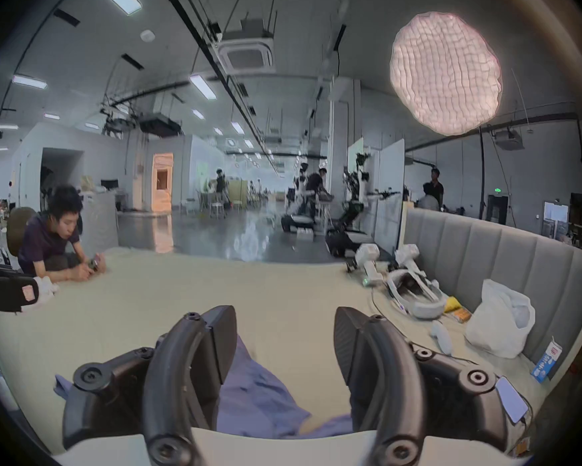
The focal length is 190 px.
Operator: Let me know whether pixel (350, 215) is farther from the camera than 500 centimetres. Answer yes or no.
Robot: no
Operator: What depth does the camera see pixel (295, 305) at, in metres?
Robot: I'd say 0.64 metres.
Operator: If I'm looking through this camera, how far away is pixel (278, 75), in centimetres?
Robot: Pixel (278, 75) sits about 471 centimetres away.
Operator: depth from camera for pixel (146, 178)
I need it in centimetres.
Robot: Maybe 570 centimetres.
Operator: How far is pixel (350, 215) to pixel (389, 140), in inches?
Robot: My estimate is 202 inches.
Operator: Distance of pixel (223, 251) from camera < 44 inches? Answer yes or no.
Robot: no
